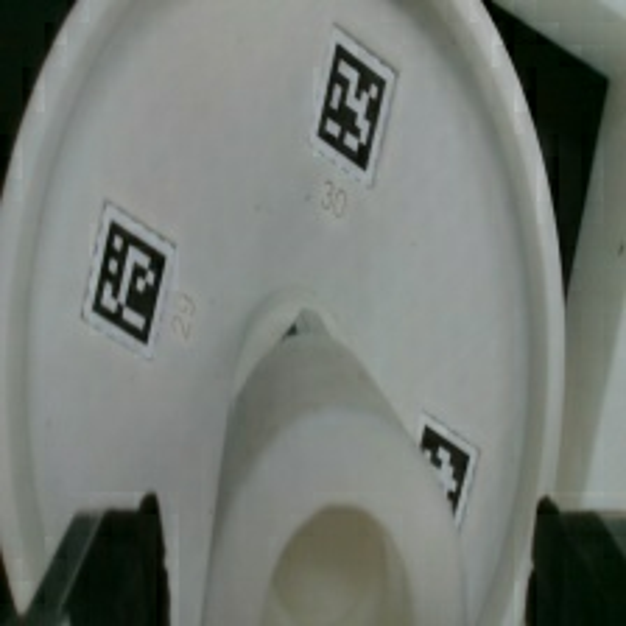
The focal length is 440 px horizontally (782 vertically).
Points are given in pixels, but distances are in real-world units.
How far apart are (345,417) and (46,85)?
127 millimetres

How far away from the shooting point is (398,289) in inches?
6.66

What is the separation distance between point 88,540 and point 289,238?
10.2 centimetres

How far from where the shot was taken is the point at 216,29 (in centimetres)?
15.6

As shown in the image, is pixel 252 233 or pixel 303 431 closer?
pixel 303 431

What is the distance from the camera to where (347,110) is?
163 mm

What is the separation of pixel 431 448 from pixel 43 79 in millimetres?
154

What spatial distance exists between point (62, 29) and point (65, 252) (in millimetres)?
43

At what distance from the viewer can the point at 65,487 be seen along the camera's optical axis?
16.1cm

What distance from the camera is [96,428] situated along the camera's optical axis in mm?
161

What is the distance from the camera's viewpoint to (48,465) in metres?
0.159

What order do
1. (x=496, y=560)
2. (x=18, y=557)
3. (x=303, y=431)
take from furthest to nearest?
(x=496, y=560) → (x=18, y=557) → (x=303, y=431)

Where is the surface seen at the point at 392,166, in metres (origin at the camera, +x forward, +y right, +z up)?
(0.166, 0.028, 0.030)

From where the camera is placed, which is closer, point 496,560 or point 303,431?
point 303,431

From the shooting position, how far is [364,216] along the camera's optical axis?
0.166m

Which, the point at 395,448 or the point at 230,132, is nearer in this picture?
the point at 395,448

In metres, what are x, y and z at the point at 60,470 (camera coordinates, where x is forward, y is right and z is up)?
(0.160, -0.093, -0.033)

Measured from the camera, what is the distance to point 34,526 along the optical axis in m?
0.155

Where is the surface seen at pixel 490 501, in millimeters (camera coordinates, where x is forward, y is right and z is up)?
(178, 69, -44)

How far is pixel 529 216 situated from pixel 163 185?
0.439 ft

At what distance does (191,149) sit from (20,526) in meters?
0.093

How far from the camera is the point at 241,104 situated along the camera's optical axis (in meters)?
0.159

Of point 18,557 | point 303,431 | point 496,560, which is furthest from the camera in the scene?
point 496,560
